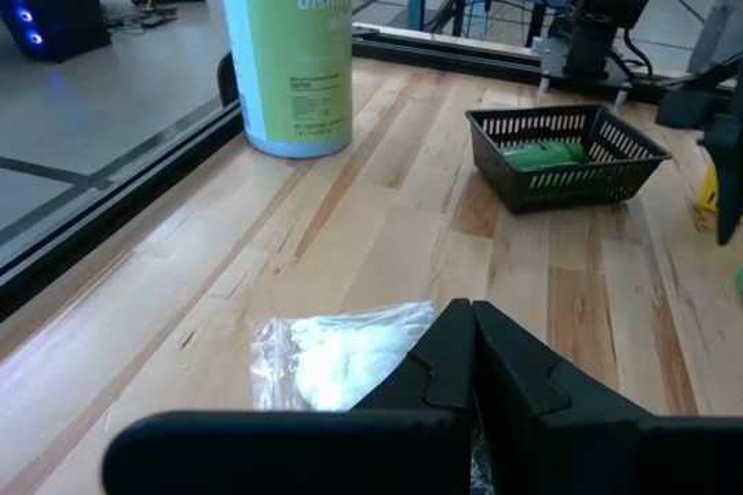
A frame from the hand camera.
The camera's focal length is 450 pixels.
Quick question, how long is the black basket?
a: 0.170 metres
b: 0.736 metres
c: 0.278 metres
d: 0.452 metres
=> a
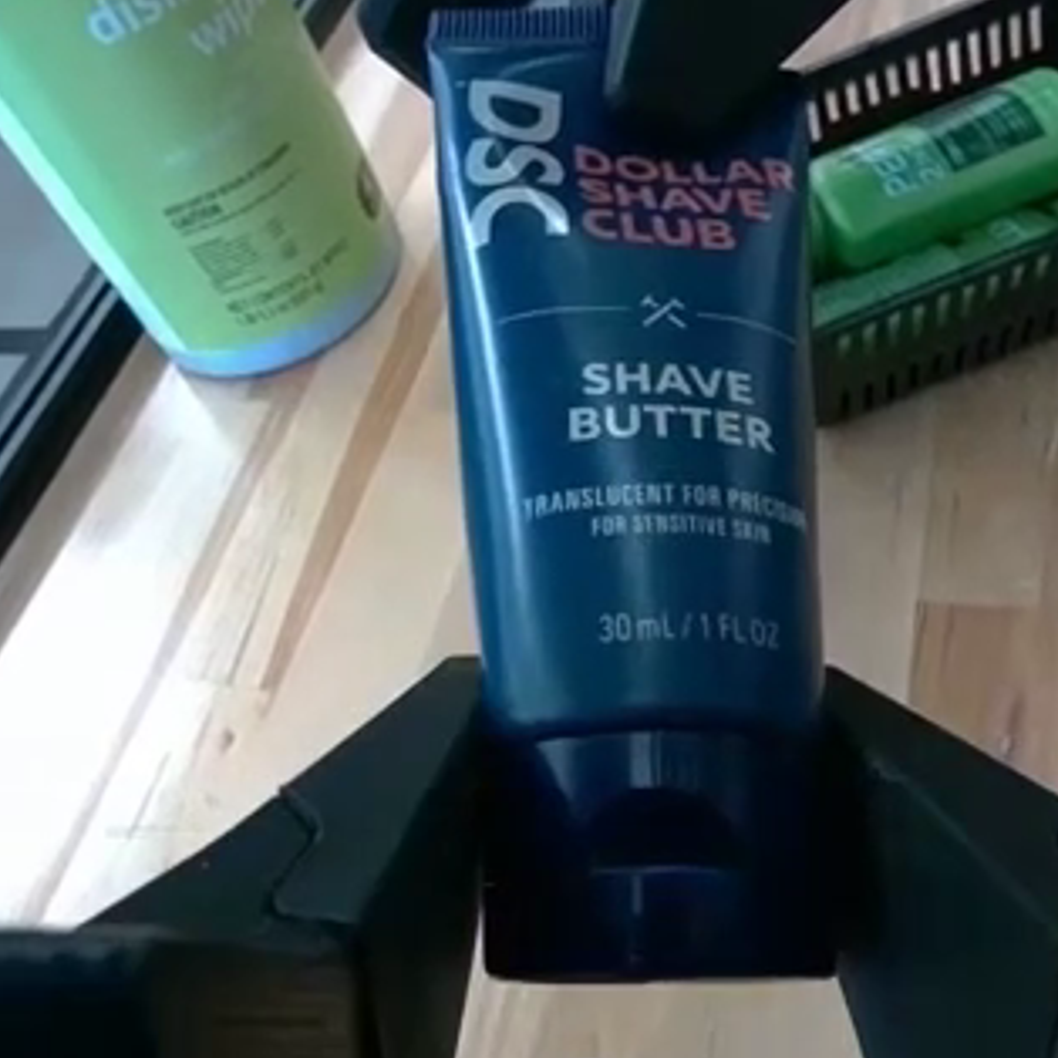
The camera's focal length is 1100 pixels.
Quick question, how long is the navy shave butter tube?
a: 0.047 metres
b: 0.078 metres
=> b
